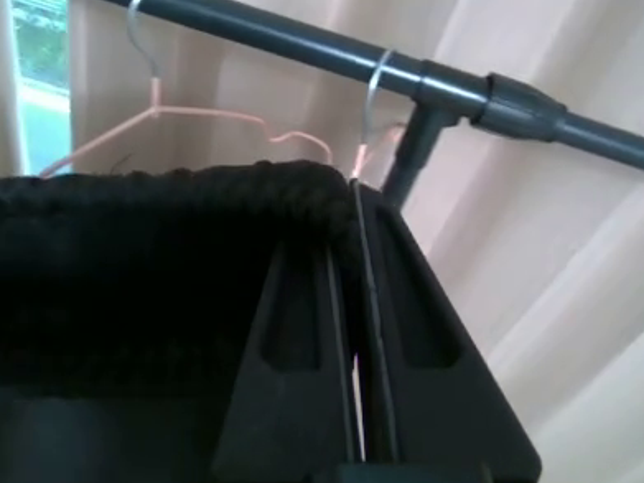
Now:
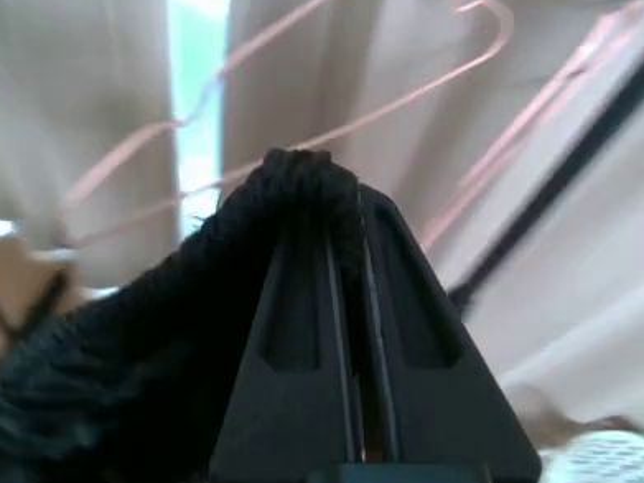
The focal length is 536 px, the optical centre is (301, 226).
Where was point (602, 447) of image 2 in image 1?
out of view
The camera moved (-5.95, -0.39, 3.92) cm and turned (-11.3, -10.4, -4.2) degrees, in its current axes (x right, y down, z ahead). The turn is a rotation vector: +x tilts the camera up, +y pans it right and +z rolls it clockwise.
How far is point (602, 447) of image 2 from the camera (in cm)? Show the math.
In image 1: out of view, so can't triangulate
Depth ~ 108.9 cm
